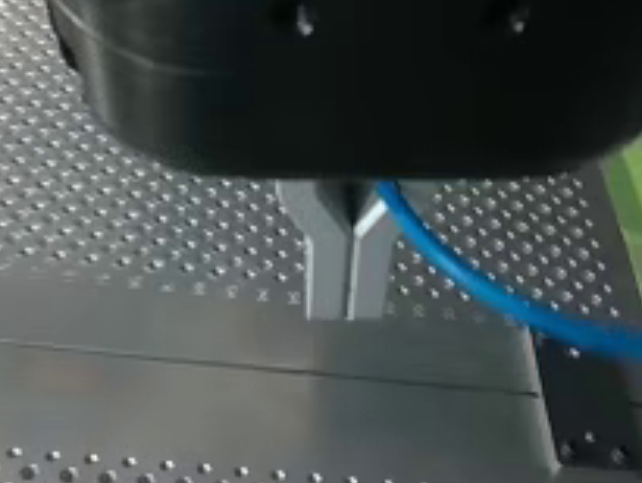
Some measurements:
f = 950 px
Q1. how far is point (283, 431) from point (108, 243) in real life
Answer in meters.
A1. About 0.170 m apart.

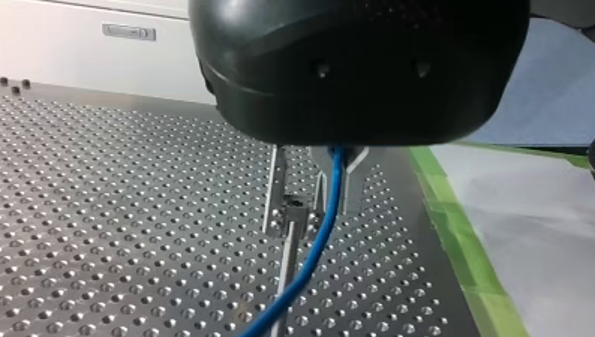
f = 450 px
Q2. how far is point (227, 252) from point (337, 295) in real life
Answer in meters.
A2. About 0.100 m apart.

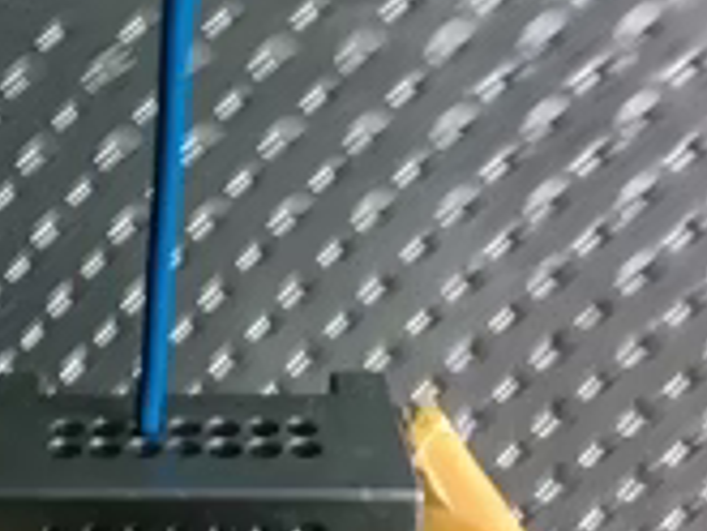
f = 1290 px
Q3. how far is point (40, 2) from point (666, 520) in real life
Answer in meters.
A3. About 0.206 m apart.

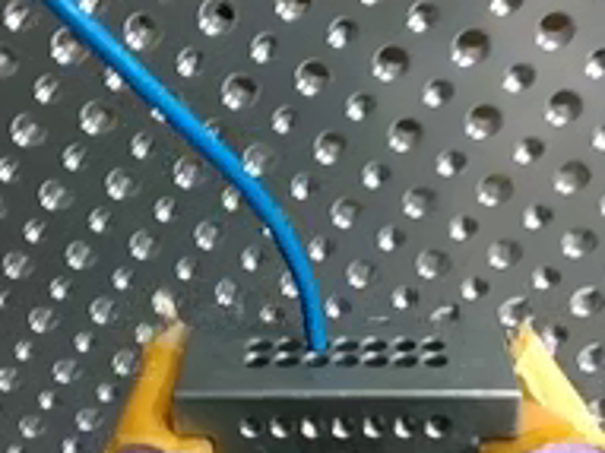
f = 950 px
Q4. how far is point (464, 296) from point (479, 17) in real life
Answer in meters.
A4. About 0.082 m apart.

